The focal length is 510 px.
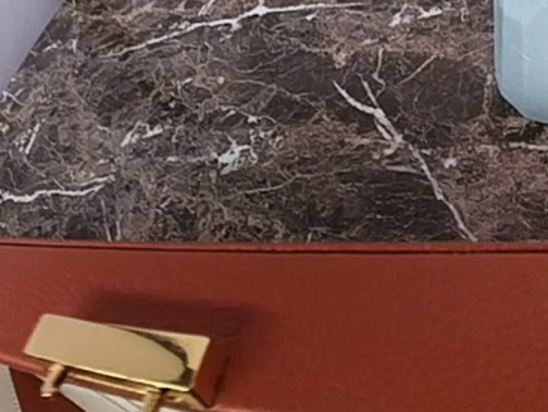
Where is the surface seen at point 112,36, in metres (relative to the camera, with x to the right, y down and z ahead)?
(-0.182, -0.190, 0.536)

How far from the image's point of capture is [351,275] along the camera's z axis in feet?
0.240

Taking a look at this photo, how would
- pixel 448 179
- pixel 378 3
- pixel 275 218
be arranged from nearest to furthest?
pixel 448 179 < pixel 275 218 < pixel 378 3

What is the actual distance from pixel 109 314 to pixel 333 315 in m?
0.038

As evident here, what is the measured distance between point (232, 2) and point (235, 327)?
1.508 ft

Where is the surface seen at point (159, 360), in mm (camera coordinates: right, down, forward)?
(-15, 20, 65)

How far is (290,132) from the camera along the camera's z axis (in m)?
0.371

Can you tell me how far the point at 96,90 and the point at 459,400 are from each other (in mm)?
508

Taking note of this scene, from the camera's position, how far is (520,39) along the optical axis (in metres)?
0.252

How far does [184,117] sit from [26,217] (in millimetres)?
185

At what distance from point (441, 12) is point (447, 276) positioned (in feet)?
1.178

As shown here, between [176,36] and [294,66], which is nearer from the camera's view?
[294,66]

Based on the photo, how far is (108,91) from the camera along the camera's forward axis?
0.487 m

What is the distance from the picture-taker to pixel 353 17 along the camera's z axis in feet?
1.321

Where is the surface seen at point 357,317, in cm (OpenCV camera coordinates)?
(1.1, 1.5, 6.8)

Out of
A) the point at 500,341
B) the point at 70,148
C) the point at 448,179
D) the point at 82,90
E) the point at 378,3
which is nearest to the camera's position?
the point at 500,341

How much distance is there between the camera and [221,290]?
0.079 meters

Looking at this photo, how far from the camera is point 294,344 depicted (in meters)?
0.068

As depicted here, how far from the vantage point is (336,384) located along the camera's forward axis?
0.204ft

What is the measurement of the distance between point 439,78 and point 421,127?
0.044 meters

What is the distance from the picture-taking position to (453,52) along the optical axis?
348 millimetres

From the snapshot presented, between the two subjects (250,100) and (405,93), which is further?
(250,100)

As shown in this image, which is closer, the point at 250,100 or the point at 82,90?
the point at 250,100
